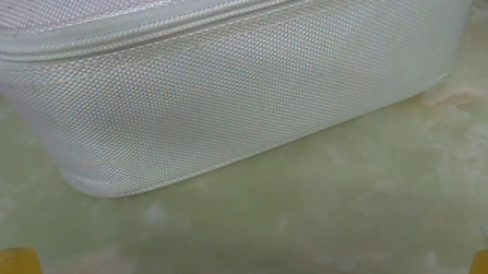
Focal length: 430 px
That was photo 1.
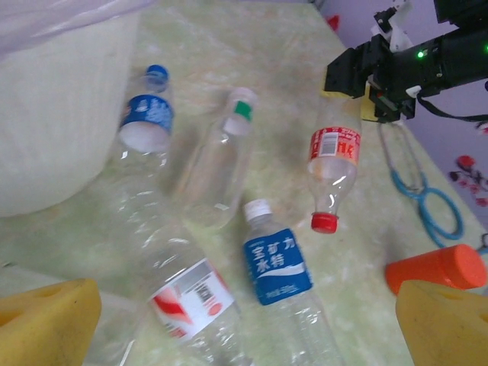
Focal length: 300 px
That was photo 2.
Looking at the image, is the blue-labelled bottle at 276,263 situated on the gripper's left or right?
Right
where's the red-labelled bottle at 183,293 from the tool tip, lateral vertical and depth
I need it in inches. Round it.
2 inches left, 5 inches down, 4 inches forward
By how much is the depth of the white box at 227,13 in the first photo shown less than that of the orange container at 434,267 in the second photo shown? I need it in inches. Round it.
9 inches
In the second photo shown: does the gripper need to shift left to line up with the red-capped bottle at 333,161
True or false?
False
